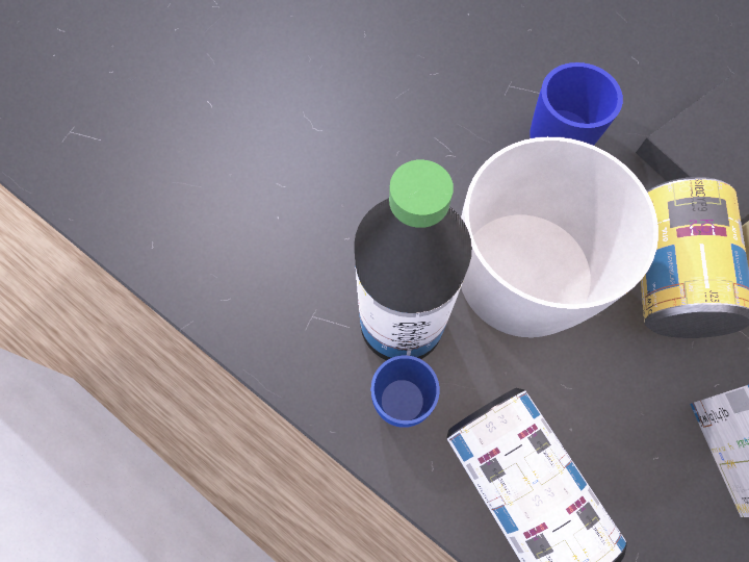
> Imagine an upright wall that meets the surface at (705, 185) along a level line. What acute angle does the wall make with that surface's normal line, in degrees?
About 3°.
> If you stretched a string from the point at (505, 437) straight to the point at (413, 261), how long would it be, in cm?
About 15 centimeters.
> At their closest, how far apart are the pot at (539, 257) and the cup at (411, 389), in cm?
About 6 centimeters.
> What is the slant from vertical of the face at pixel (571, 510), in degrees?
About 80°.
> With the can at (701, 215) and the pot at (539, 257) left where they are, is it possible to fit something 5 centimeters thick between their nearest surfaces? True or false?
False.
